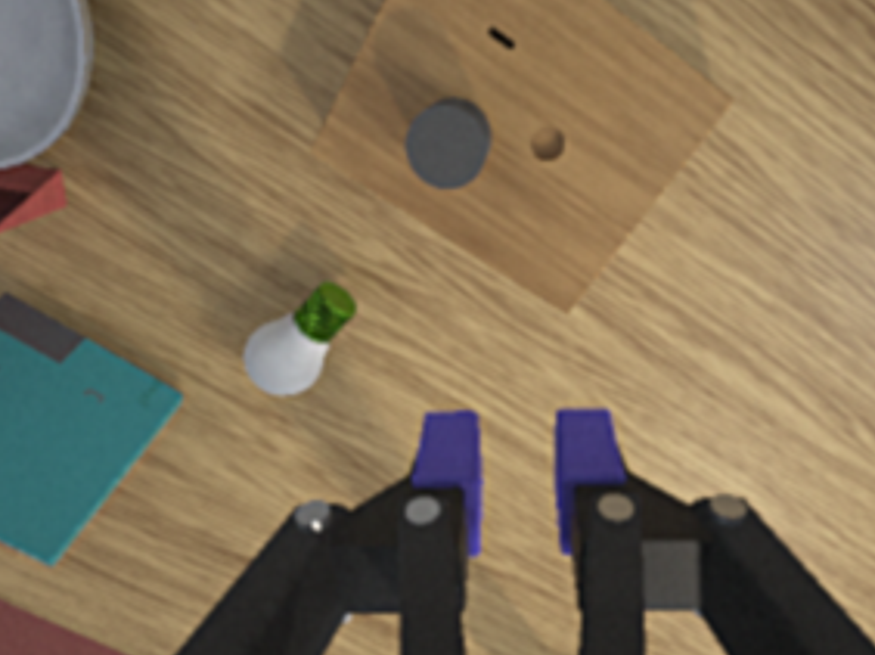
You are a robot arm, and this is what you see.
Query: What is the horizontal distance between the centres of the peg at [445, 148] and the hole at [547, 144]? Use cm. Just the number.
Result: 4.3
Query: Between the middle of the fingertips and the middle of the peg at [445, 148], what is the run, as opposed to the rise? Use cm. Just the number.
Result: 4.1
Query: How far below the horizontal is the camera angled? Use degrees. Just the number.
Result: 63
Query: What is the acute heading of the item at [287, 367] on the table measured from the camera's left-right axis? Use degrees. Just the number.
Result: 49
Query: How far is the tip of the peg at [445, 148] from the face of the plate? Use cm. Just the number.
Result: 3.2
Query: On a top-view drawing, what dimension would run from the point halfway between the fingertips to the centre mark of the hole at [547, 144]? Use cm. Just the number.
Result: 1.6
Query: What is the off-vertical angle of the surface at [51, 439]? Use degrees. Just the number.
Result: 31
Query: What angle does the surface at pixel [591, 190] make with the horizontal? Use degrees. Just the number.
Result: 0
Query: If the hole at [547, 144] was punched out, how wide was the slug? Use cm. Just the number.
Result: 1.6
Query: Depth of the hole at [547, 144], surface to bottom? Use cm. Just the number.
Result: 0.6
